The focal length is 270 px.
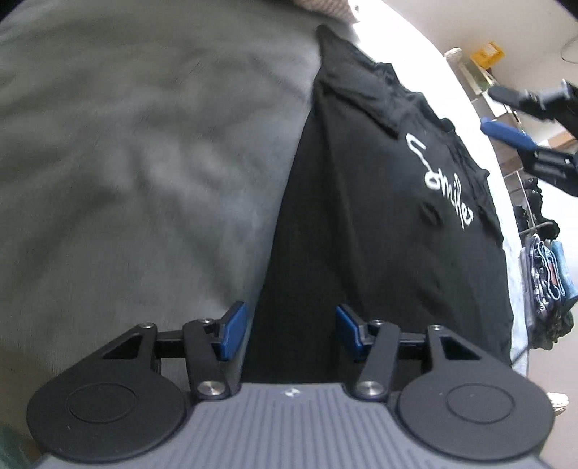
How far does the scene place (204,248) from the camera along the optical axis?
0.130 metres

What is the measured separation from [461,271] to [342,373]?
0.198 m

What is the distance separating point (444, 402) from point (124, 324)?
0.123 metres

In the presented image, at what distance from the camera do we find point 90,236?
0.099m

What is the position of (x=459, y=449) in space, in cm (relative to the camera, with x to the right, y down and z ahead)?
(3.4, 4.1, 3.5)

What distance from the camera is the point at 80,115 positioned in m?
0.104

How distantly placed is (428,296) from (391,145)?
0.156 m

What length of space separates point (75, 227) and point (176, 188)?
5.8 cm

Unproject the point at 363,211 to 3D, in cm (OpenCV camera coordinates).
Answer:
(5.5, -3.0, 20.0)

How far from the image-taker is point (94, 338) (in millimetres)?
91

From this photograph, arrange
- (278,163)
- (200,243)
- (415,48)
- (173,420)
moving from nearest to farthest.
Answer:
(173,420) < (200,243) < (278,163) < (415,48)

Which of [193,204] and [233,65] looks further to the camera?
[233,65]

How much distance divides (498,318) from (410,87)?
43.0 centimetres

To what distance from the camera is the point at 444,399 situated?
51 mm

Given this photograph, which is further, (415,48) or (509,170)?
(509,170)

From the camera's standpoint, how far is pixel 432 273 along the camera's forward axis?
0.751ft

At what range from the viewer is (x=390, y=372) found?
6.6 cm

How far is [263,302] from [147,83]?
16.1 centimetres

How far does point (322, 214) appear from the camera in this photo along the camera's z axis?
0.180 m

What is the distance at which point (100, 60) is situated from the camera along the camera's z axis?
0.372 ft

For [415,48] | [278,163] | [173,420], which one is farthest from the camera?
[415,48]

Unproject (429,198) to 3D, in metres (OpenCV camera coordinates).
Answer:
(0.150, -0.057, 0.263)

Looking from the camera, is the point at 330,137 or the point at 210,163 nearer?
the point at 210,163
